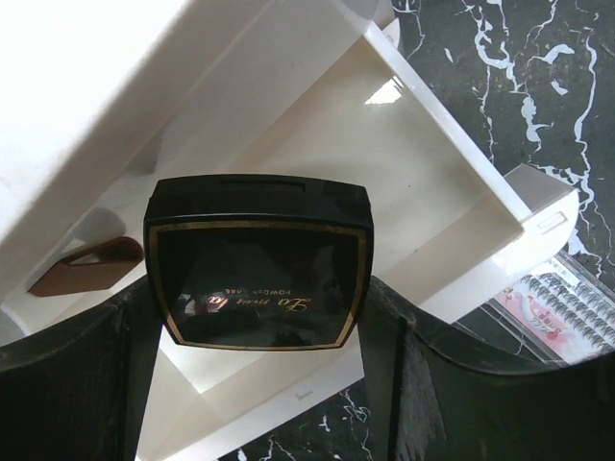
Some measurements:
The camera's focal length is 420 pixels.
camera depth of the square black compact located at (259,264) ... 12 centimeters.
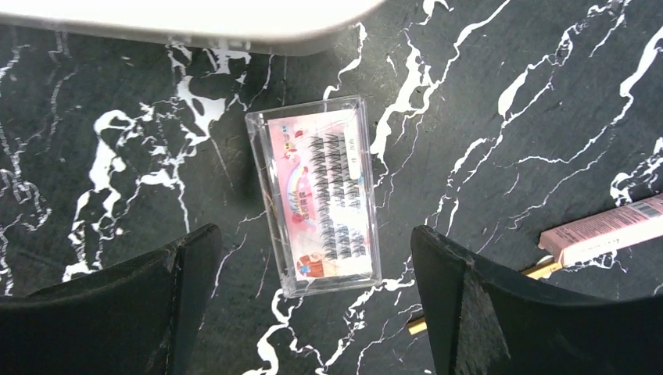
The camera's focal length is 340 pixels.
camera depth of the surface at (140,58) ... 18 centimeters.
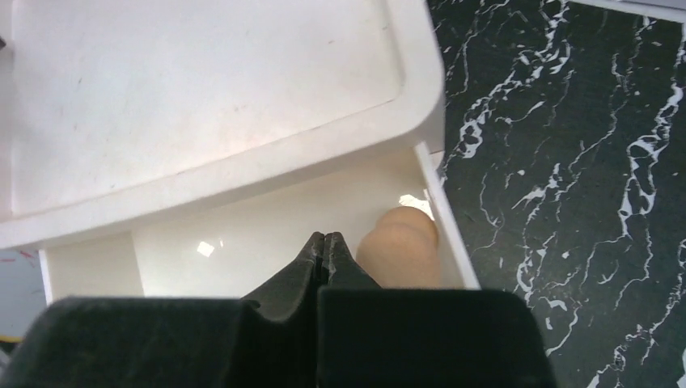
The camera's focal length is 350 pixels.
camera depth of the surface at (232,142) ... 18 centimeters.
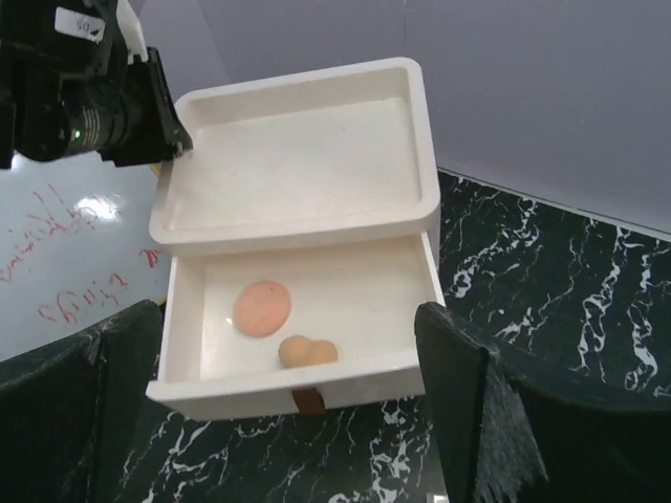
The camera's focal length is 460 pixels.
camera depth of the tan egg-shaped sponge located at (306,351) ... 39 centimeters.
